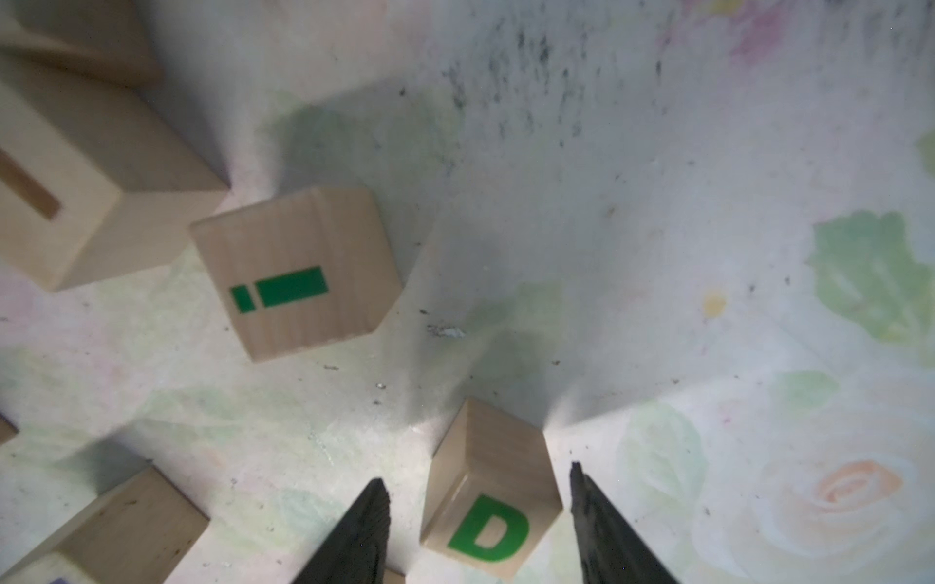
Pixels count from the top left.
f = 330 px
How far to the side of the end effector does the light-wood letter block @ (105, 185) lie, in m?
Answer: 0.070 m to the left.
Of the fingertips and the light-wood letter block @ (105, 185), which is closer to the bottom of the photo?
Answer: The fingertips are closer to the bottom edge than the light-wood letter block @ (105, 185).
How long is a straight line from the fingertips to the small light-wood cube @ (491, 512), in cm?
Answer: Something like 1.0 cm.
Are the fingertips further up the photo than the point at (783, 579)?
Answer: Yes.
